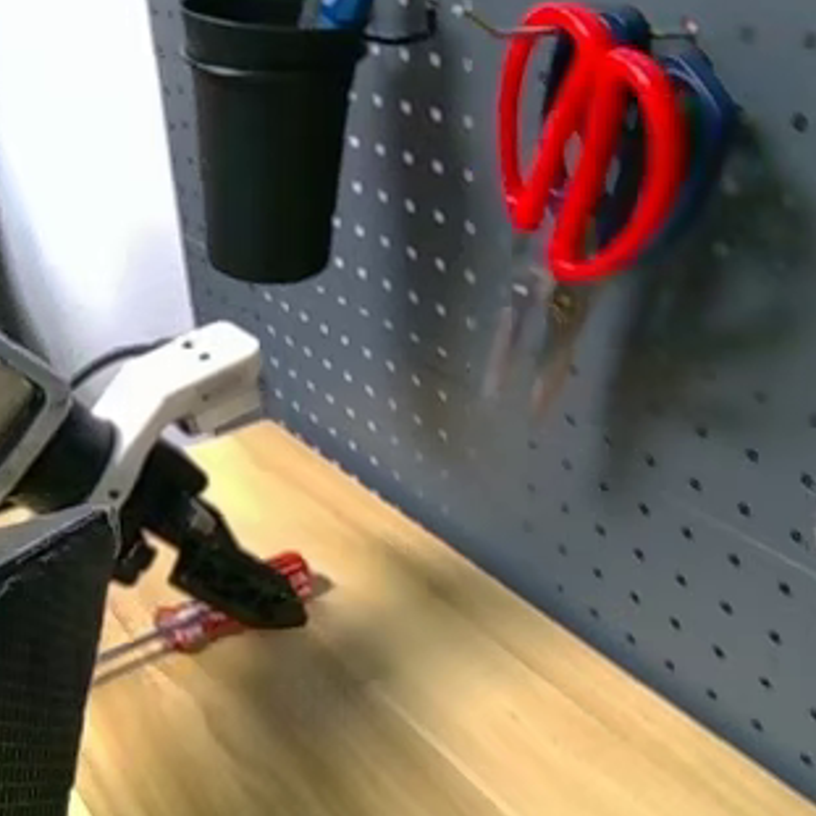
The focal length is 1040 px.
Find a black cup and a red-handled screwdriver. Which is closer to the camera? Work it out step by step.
Black cup: at (271, 80), depth ≈ 43.3 cm
Red-handled screwdriver: at (190, 625), depth ≈ 52.6 cm
Depths: 43.3 < 52.6
Closer to the camera: black cup
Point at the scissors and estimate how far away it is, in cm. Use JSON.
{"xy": [610, 101], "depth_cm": 32.3}
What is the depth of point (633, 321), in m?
0.422
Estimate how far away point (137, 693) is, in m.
0.492
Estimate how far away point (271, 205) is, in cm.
47.2
